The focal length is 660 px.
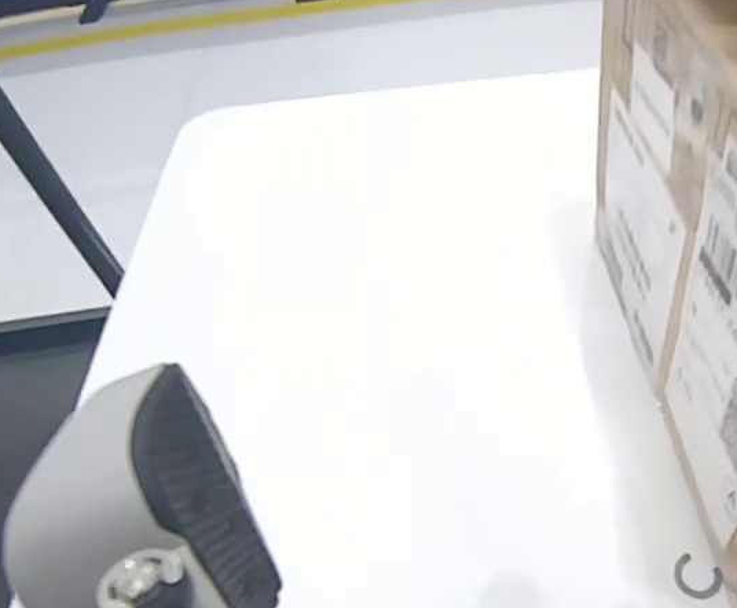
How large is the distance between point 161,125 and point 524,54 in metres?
0.986

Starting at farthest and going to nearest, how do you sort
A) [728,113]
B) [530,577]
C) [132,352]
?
1. [132,352]
2. [530,577]
3. [728,113]

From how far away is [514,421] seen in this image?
293mm

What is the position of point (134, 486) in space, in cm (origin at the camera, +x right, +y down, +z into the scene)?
(-3.0, 2.3, 8.9)

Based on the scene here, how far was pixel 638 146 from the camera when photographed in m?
0.257

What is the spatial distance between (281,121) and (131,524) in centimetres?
45.2

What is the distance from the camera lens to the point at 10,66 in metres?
2.338

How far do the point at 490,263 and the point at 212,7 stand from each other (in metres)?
2.303

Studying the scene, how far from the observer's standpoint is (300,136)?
1.610 ft

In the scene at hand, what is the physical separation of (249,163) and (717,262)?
1.156 ft

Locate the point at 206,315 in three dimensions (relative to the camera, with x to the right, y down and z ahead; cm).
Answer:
(-8.6, 0.7, 38.3)

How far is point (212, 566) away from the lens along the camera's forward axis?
96mm

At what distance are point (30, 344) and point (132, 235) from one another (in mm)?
842

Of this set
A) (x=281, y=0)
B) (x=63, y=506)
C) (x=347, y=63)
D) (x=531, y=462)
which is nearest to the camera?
(x=63, y=506)

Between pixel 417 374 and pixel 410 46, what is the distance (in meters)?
1.841

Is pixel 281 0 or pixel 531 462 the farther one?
pixel 281 0

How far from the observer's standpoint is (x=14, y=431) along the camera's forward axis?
695mm

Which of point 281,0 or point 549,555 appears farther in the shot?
point 281,0

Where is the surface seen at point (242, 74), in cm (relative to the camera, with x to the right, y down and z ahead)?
(-34.3, -64.0, 204.2)

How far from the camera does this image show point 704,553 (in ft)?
0.751

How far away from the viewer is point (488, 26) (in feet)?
6.557

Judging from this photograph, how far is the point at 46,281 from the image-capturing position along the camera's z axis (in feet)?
4.912

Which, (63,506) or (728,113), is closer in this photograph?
(63,506)
